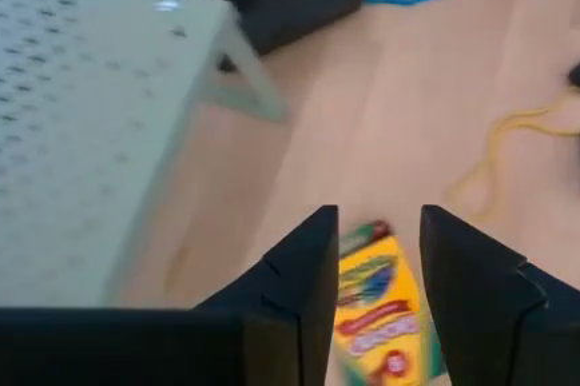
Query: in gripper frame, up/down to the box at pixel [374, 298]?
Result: Down: 14.7 cm.
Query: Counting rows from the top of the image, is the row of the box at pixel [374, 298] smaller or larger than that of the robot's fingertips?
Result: Larger.
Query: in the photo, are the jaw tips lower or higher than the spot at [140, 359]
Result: Higher.
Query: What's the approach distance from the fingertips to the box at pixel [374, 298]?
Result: 15.4 cm.
